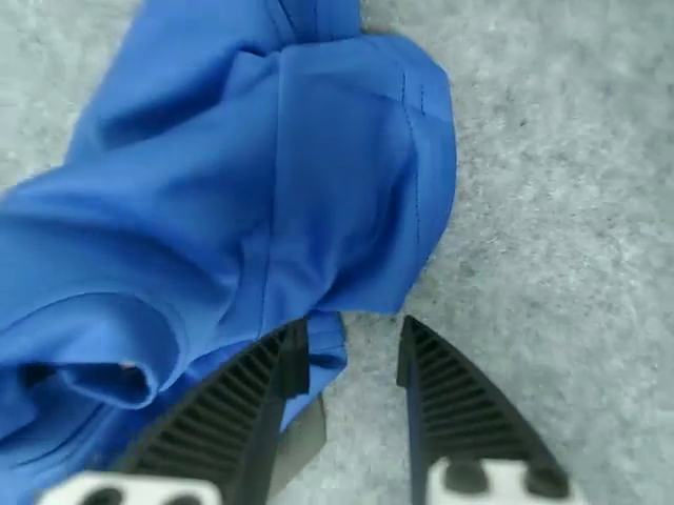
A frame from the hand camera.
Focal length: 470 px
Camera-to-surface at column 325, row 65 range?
The surface at column 325, row 65 is at a depth of 6.4 inches.

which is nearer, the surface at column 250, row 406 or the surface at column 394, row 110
Of the surface at column 394, row 110 and the surface at column 250, row 406, the one nearer the lens is the surface at column 250, row 406.

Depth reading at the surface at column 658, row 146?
The distance between the lens and the surface at column 658, row 146 is 6.7 inches.

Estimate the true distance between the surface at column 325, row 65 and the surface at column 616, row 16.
As the crow flies, the surface at column 325, row 65 to the surface at column 616, row 16 is 4.1 inches.

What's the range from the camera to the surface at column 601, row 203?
In this image, the depth of the surface at column 601, row 203 is roughly 6.9 inches.

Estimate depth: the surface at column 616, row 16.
Along the camera's viewing axis, the surface at column 616, row 16 is 6.6 inches out.

